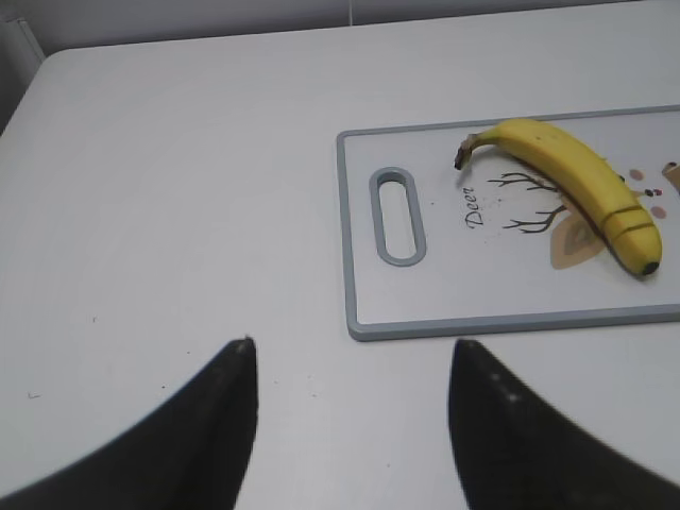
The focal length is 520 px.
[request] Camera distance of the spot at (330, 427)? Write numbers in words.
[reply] thirty-four centimetres
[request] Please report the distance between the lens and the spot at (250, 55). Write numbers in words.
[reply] sixty-three centimetres
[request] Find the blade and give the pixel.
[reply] not in the image
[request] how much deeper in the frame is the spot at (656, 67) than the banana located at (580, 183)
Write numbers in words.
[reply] fourteen centimetres
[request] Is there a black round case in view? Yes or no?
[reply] no
